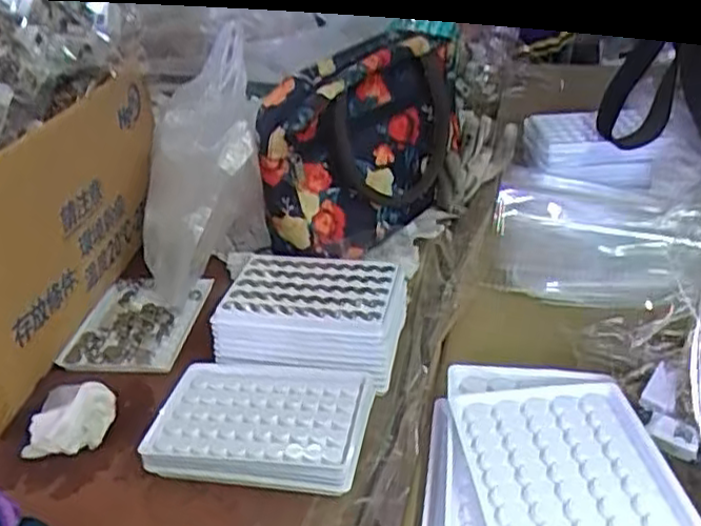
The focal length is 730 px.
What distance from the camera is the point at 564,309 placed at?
513 millimetres

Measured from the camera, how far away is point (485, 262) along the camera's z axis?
559mm

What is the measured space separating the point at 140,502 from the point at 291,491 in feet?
0.301

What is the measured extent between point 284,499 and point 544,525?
0.551ft

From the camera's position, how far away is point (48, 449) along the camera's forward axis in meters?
0.461

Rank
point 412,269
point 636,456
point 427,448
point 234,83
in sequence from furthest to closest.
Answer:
point 234,83 > point 412,269 > point 427,448 > point 636,456

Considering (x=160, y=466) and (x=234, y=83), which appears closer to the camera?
(x=160, y=466)

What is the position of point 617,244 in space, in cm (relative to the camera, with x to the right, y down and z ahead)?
(21.2, -1.5, 57.7)

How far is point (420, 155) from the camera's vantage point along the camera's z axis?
26.39 inches

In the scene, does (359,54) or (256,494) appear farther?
(359,54)

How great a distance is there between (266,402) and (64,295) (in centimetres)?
19.9

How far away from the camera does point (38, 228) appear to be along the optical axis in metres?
0.530

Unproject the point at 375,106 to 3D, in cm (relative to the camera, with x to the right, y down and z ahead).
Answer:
(2.2, -13.9, 64.3)

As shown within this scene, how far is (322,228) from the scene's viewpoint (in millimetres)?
611

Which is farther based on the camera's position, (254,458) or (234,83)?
(234,83)

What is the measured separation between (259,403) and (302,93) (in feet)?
0.847

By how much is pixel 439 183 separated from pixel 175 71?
33.3 centimetres

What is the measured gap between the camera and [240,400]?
475 millimetres

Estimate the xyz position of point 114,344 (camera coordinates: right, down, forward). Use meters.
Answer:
(-0.185, 0.064, 0.567)

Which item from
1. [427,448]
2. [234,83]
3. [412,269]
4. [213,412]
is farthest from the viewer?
[234,83]

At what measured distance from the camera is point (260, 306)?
1.711ft

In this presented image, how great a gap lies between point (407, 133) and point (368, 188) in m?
0.079

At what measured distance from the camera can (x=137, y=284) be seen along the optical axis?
645 mm
